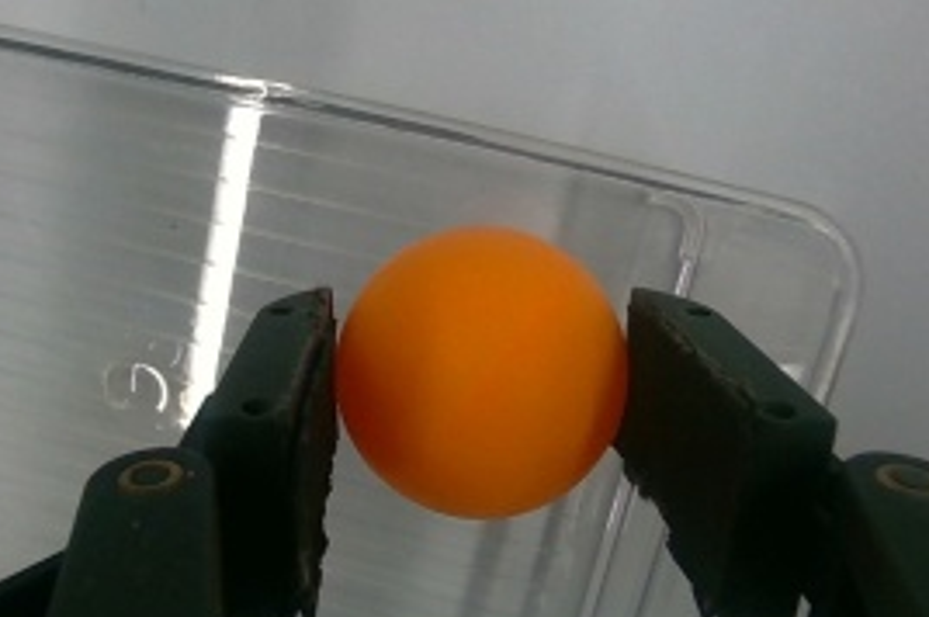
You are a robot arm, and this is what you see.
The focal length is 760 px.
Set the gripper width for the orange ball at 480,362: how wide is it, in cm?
Around 3.5 cm
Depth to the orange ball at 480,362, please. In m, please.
Around 0.084 m
